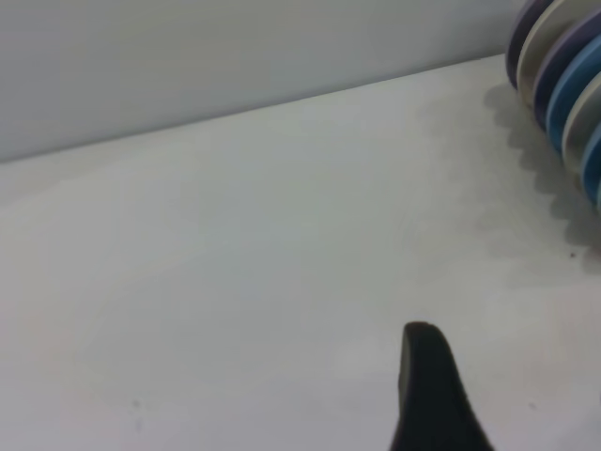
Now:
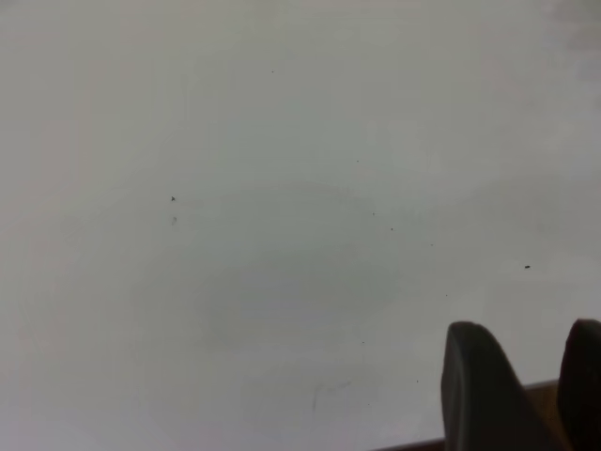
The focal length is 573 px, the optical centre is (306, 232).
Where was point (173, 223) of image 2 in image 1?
[132, 430]
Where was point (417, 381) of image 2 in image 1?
out of view
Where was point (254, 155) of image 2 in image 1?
[206, 353]
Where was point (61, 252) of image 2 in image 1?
out of view
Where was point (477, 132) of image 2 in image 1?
[401, 317]
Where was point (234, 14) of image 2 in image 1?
[183, 215]
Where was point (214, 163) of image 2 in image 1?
[169, 364]
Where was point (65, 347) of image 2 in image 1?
out of view
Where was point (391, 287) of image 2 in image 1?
out of view
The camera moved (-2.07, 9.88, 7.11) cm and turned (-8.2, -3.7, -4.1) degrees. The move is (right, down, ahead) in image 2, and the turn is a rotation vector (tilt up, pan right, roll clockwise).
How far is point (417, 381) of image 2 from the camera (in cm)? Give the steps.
Same point in image 1: out of view, so can't triangulate
Depth by eye ≈ 41.4 cm
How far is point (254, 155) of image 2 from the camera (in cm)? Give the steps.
Same point in image 1: (206, 353)
Lens distortion: small
With the camera's turn undone = (206, 353) rotated by (8.2, 3.7, 4.1) degrees = (240, 263)
Parallax in y = 263 − 155 = 108 px
Pixels from centre = 263 − 232 = 31 px
Depth = (focal length × move down − pixels from centre × move ahead) ÷ parallax = (573 × 9.88 − 31 × 7.11) ÷ 108 = (5661.24 − 220.41) ÷ 108 = 5440.83 ÷ 108 = 50.4 cm
